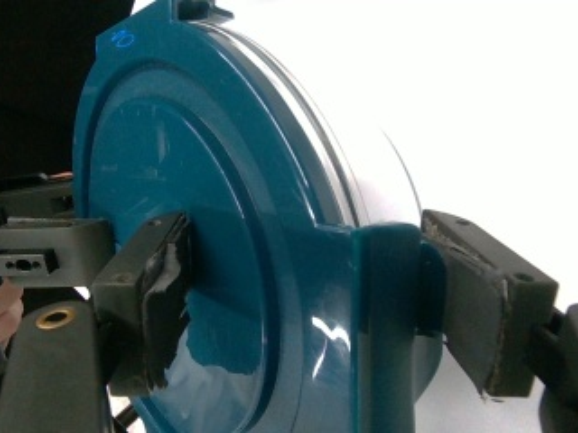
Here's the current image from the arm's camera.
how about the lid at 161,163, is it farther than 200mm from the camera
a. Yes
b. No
b
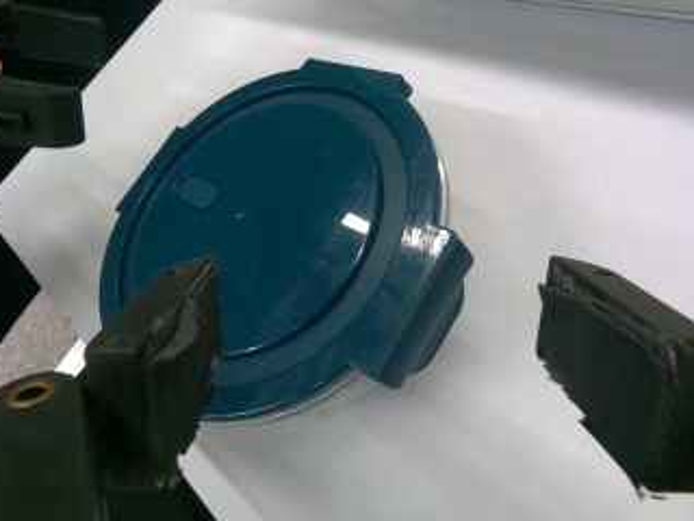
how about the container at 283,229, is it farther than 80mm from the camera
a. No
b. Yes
b
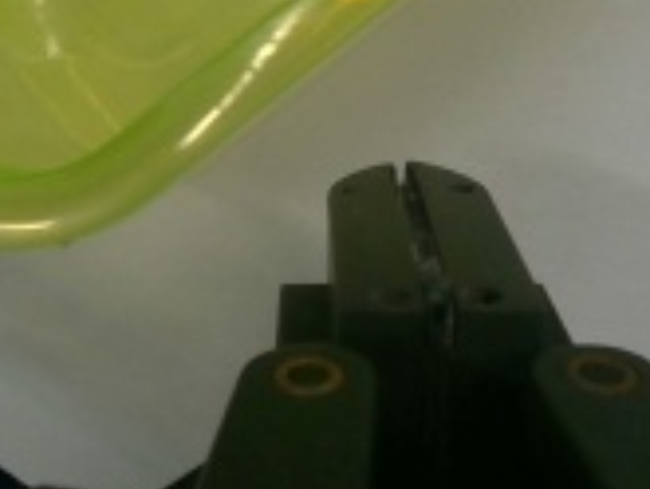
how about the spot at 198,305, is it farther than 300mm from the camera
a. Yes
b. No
b
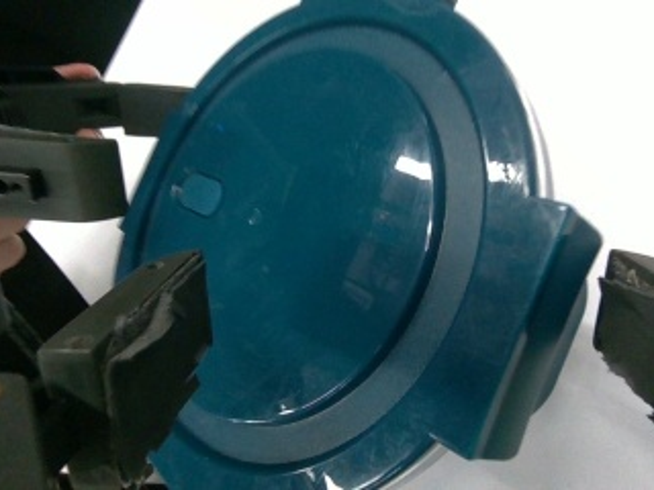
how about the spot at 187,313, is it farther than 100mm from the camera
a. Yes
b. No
b
